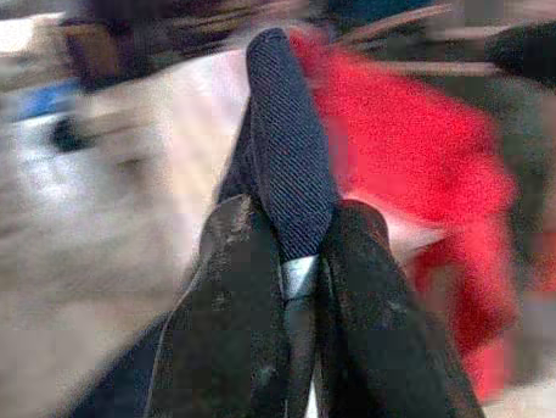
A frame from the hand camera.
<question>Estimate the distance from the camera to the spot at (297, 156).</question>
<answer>8.2 centimetres</answer>
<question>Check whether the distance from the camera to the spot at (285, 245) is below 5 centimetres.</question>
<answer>No</answer>
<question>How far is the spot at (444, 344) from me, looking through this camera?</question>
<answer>6.3 centimetres</answer>
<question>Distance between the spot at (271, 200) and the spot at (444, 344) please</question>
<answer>3.4 centimetres</answer>
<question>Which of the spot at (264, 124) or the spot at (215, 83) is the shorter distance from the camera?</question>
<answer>The spot at (264, 124)</answer>
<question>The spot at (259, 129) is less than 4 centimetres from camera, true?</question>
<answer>No</answer>
